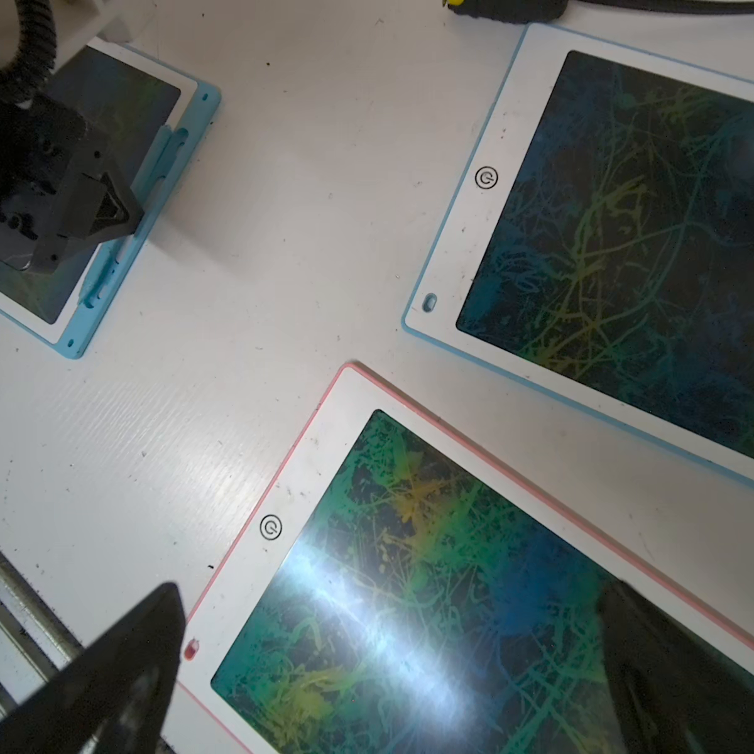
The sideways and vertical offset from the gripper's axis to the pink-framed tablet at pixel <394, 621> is 1 cm right and 11 cm down.
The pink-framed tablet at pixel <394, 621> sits 14 cm from the gripper's fingertips.
